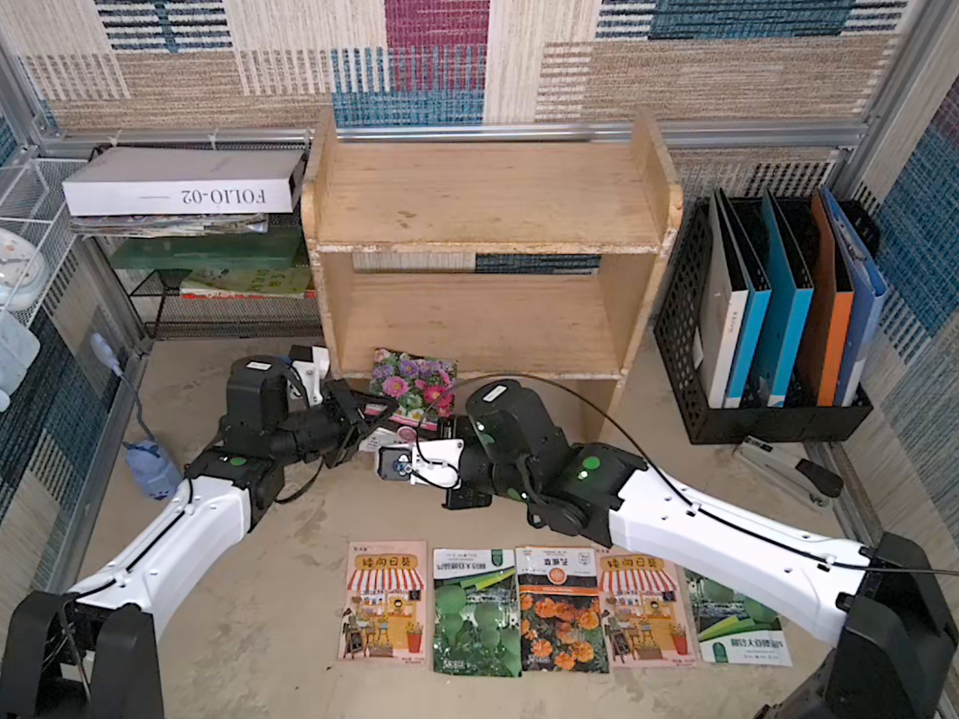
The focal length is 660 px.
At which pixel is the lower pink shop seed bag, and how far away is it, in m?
(384, 614), 0.893 m
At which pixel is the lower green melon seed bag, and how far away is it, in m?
(477, 633), 0.874 m
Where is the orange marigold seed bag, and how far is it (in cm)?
(561, 627), 87.6 cm
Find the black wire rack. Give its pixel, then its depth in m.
(247, 273), 1.039 m
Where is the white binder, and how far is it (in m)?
(724, 313), 0.866 m
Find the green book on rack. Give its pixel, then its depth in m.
(215, 261), 0.953 m
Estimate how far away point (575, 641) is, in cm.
86.4
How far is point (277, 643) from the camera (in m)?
0.881
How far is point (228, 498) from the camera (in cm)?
59.5
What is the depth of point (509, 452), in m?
0.613
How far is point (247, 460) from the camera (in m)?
0.655
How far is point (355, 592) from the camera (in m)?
0.915
